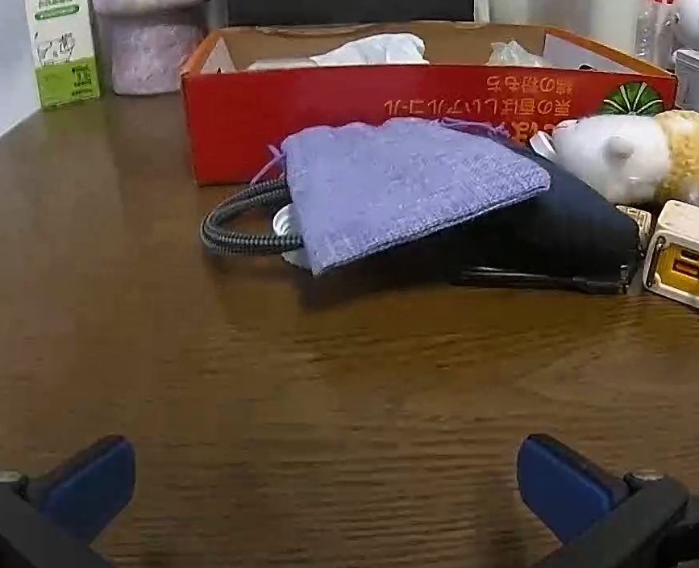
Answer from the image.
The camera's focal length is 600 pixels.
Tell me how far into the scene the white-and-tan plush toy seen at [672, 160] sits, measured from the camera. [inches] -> 11.9 in.
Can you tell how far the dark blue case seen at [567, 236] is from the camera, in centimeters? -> That's 23.7 cm.
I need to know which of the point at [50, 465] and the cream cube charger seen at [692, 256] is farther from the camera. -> It's the cream cube charger seen at [692, 256].
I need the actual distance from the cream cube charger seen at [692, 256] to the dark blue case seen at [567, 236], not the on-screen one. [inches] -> About 2.4 in, straight-line.
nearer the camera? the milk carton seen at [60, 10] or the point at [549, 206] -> The point at [549, 206] is in front.
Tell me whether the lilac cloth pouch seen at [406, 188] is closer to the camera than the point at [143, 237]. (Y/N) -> Y
